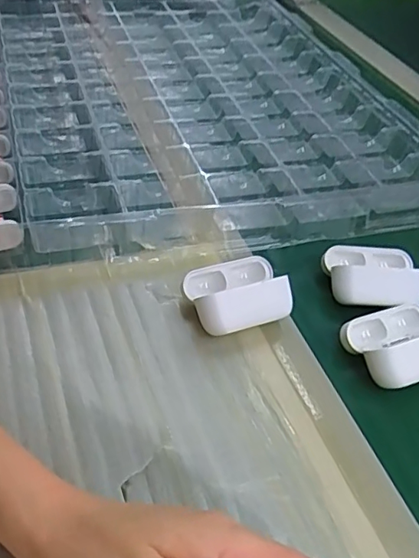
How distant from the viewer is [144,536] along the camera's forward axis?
0.182m

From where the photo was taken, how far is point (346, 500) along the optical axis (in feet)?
0.913

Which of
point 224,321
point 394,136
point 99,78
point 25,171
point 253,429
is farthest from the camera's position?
point 99,78

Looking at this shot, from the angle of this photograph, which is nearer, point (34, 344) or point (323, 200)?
point (34, 344)

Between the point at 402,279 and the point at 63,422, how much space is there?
0.251m

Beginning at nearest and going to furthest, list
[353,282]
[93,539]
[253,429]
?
[93,539]
[253,429]
[353,282]

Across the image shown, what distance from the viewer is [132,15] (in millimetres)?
683

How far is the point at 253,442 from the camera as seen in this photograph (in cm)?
28.8

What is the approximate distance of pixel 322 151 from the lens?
1.690ft

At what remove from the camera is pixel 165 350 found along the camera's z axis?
0.324 meters

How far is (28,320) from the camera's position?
324mm

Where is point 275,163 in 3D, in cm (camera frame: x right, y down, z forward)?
(5.4, -9.7, 45.0)

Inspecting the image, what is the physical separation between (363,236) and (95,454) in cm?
27.9

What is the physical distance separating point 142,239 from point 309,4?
0.646 meters

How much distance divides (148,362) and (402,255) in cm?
21.6

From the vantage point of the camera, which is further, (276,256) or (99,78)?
(99,78)

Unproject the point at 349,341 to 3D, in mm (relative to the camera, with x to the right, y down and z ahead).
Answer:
(90, 42, 352)

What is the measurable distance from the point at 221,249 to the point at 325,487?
0.597 feet

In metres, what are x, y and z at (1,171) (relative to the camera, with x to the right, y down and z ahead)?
(-0.169, -0.087, 0.410)

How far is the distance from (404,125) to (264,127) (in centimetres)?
12.7

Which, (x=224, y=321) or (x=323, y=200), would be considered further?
(x=323, y=200)

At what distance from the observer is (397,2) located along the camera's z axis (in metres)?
0.976

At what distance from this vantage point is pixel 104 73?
0.584 metres
